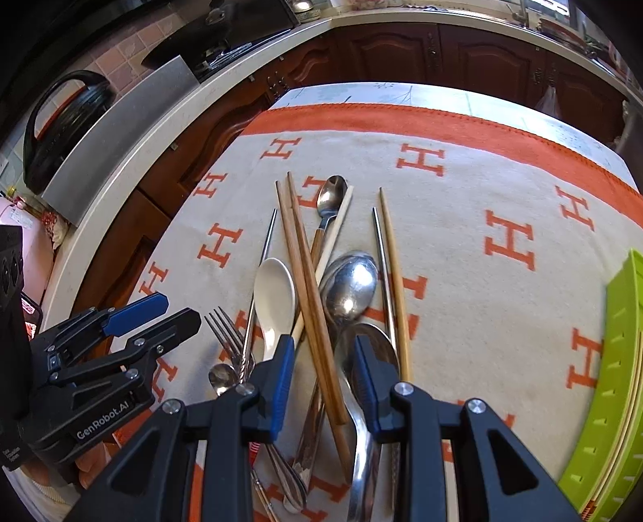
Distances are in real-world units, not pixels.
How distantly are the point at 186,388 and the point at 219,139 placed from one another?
0.431m

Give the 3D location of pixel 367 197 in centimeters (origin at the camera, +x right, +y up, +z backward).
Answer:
(4.0, 5.5, -20.8)

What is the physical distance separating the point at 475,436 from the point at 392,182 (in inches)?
7.99

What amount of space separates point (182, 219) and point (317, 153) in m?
0.189

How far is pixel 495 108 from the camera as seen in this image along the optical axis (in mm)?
237

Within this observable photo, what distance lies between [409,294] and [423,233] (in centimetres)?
5.1

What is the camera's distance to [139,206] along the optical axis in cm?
30.7

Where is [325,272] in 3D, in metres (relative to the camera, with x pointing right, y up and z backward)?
(0.003, -0.009, -0.179)

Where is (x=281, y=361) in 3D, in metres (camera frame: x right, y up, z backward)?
(-0.017, -0.042, -0.097)

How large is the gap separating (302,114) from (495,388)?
1.275 feet

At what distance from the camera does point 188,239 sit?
26.0cm

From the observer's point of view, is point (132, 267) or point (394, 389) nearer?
point (394, 389)

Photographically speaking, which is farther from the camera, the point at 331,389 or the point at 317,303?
the point at 317,303

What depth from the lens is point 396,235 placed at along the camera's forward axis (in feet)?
0.601

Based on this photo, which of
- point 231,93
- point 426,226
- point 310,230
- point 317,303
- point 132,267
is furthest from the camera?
point 231,93

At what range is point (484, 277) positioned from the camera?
14.6 cm

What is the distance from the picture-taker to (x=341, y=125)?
279 millimetres

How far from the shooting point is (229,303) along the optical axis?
0.198 meters

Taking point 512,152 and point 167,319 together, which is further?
point 512,152

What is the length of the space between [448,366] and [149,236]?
0.434 m

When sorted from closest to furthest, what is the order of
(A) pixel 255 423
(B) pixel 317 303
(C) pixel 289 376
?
(A) pixel 255 423
(C) pixel 289 376
(B) pixel 317 303

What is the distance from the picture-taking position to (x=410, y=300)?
0.156 meters

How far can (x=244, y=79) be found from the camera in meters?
0.392
